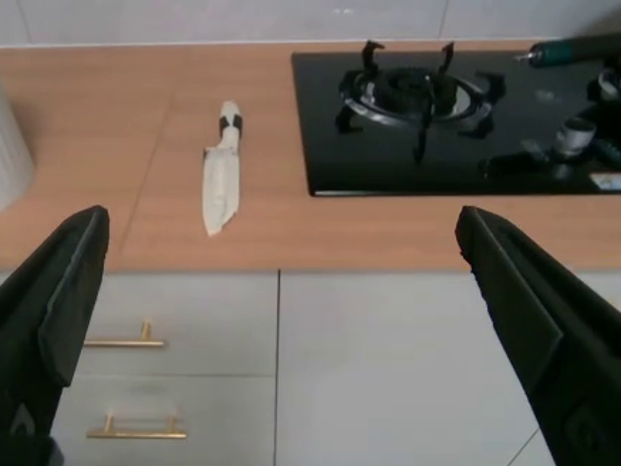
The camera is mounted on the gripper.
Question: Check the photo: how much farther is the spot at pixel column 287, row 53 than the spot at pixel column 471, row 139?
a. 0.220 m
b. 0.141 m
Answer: a

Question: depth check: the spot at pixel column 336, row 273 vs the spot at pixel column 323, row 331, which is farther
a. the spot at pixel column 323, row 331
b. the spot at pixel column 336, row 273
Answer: a

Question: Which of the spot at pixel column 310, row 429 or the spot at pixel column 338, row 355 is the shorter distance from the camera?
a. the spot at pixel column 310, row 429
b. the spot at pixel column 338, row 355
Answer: b

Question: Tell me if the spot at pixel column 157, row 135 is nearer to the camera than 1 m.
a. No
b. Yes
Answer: b

